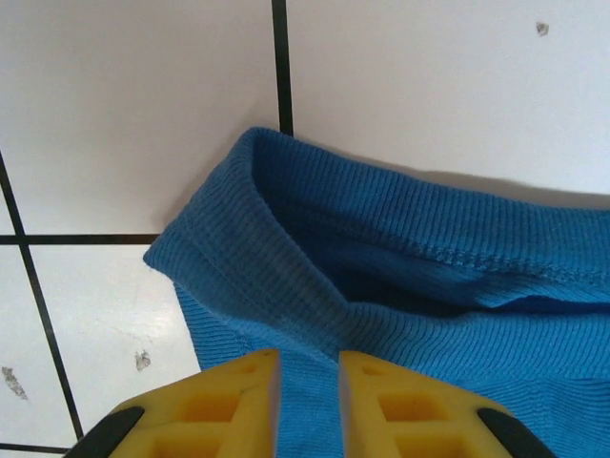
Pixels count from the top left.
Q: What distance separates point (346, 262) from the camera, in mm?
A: 112 millimeters
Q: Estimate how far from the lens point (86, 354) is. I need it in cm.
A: 14.8 centimeters
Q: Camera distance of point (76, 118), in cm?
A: 11.8 centimeters
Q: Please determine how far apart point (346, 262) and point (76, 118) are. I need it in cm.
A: 9.6 centimeters
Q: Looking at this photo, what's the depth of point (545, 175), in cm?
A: 10.5 centimeters
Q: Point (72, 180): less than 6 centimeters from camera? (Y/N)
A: N
